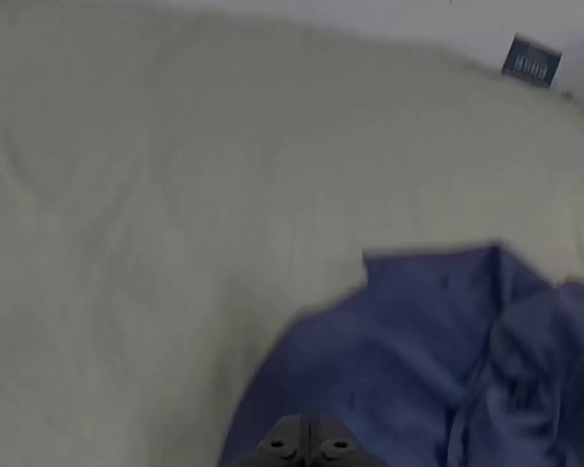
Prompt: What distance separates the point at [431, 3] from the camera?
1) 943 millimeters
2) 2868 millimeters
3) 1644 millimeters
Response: 1) 943 millimeters

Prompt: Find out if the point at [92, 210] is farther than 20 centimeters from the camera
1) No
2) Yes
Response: 2) Yes

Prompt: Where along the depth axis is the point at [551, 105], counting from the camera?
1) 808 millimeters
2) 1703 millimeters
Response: 1) 808 millimeters

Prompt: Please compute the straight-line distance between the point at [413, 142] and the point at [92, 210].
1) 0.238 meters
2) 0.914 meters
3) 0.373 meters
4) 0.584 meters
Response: 3) 0.373 meters

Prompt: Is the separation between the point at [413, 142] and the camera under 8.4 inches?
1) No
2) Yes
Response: 1) No

